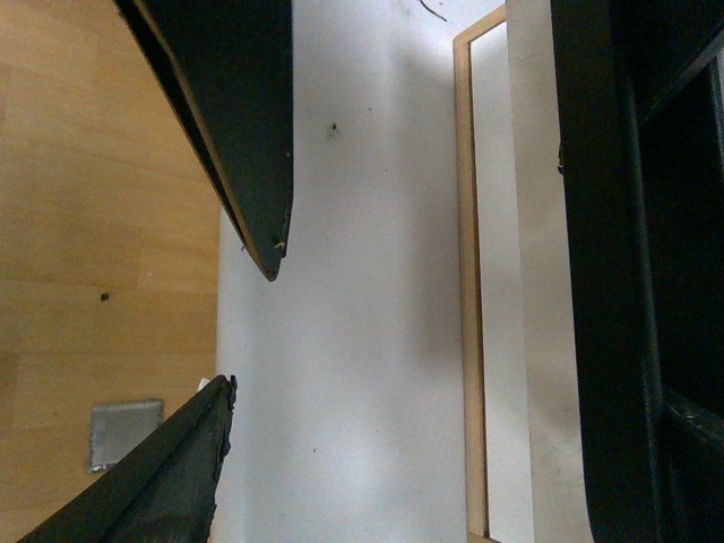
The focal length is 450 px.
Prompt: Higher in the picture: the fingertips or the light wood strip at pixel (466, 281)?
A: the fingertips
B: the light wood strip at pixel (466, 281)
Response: B

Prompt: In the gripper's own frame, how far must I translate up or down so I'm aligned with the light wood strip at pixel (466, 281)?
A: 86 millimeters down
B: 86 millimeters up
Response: A

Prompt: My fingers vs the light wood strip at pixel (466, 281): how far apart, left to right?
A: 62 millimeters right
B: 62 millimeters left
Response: A

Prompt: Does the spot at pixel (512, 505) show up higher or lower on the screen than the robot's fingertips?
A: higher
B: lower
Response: B

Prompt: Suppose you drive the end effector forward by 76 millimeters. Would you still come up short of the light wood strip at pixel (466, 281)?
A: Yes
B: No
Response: A

